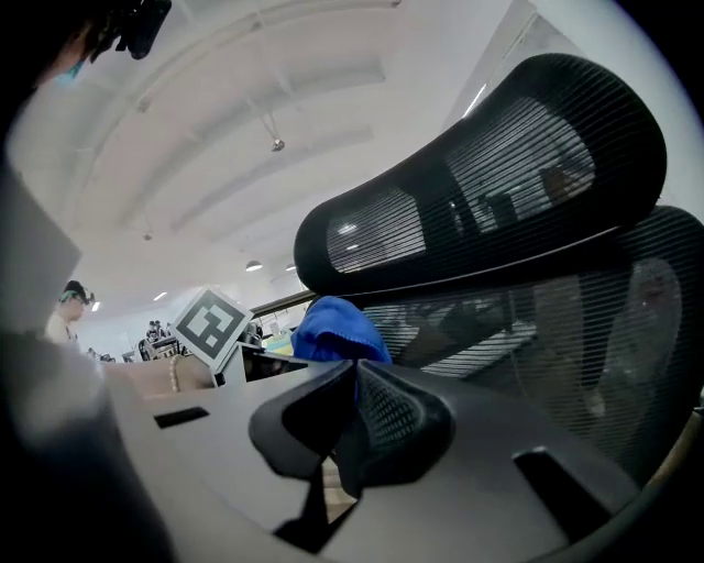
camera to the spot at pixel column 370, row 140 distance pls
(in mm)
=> 2963 millimetres.
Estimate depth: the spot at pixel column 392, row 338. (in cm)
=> Its depth is about 18.9 centimetres.
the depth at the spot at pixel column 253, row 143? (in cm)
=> The spot at pixel column 253, row 143 sits about 218.0 centimetres away.
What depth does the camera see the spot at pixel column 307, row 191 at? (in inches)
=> It's about 154.2 inches away.
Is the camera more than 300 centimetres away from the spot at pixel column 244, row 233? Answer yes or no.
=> yes
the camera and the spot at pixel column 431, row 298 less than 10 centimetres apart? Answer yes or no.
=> no
